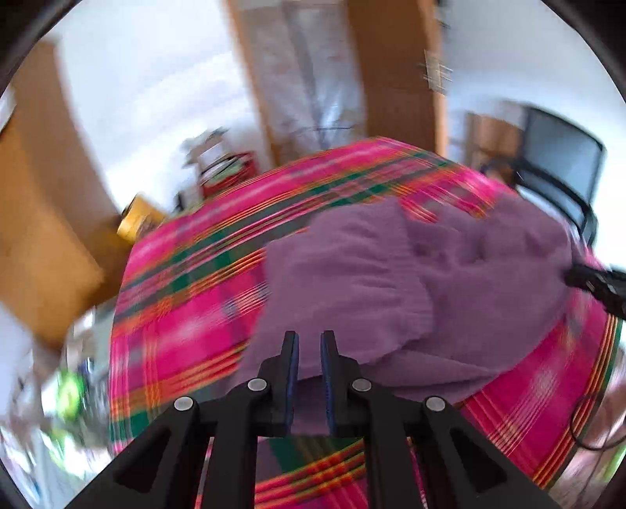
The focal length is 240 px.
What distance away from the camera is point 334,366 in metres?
0.09

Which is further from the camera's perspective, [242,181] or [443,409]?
[242,181]

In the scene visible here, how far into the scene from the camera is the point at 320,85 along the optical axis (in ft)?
4.22

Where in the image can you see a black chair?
[563, 172]

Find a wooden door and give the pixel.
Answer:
(395, 78)

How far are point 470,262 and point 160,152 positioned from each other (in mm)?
1396

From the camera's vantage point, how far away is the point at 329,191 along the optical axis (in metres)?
0.41

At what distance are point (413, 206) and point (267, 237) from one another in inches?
9.05

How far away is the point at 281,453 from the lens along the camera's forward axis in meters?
0.16

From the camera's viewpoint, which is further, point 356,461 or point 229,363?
point 229,363

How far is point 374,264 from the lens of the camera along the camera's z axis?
0.20 m

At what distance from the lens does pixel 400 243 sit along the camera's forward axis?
210mm

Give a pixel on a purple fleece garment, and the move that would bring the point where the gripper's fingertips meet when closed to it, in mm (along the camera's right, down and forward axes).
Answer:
[391, 282], offset (66, -29, 57)

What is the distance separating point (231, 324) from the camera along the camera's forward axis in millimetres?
259

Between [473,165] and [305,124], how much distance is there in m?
1.14

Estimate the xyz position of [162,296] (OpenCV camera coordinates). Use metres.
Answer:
(-0.226, 0.033, 0.317)

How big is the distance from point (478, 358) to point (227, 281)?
0.980 feet

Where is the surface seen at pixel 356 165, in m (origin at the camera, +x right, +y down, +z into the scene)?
(0.100, -0.239, 0.476)

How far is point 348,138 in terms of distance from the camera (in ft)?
5.36

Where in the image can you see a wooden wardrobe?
[35,235]

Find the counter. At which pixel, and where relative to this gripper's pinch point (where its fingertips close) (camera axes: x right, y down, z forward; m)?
[180,313], offset (-0.174, 0.017, 0.156)

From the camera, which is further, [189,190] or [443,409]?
[189,190]
